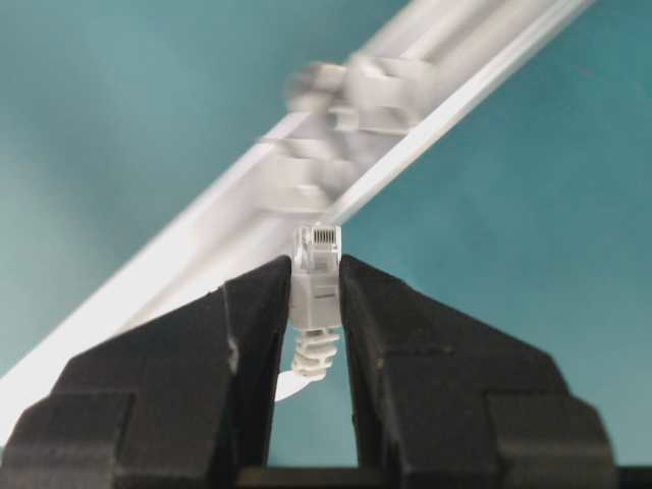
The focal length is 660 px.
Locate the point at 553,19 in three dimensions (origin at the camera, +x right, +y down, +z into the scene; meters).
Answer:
(0.067, -0.068, 0.192)

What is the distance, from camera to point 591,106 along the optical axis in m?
0.205

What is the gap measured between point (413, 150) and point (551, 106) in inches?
1.82

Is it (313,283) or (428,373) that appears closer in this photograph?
(428,373)

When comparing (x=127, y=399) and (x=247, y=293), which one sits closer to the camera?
(x=127, y=399)

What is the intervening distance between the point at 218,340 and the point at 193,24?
16.0 centimetres

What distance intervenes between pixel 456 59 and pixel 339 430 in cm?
11.9

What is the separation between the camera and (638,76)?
0.665ft

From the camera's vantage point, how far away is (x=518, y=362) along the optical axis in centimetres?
8.4

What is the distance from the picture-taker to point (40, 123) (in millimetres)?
227

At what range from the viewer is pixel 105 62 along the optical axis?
224 mm

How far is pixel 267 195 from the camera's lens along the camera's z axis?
0.186m

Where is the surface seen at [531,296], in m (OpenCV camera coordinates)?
(0.065, 0.013, 0.207)

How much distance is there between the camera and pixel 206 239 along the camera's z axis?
0.190m

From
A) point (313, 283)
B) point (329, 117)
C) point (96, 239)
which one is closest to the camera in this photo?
point (313, 283)

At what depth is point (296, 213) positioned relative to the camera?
0.606 ft

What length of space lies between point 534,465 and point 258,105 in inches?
6.69

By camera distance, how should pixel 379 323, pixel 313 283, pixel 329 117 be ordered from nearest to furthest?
pixel 379 323
pixel 313 283
pixel 329 117

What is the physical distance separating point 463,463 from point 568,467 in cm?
1.1

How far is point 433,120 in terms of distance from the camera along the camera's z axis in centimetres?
19.6

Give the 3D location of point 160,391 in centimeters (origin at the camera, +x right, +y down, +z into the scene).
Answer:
(-1.9, 1.6, 7.7)

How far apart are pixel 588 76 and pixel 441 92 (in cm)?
5.3

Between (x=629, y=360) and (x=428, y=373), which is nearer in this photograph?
(x=428, y=373)
